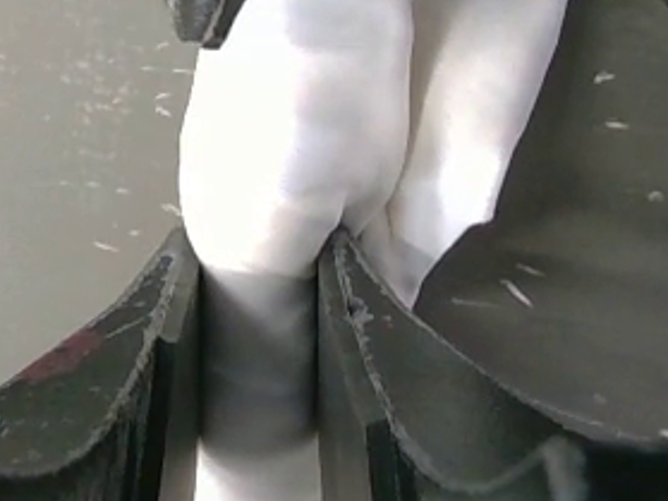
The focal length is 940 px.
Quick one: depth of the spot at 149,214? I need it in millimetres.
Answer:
around 173 mm
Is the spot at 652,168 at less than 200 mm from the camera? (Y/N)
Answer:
Y
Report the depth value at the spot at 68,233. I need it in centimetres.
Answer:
around 18.3 cm
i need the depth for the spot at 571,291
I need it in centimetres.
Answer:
around 14.2 cm
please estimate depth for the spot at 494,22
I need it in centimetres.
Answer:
around 12.7 cm
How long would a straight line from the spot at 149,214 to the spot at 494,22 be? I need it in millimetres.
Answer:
around 77 mm
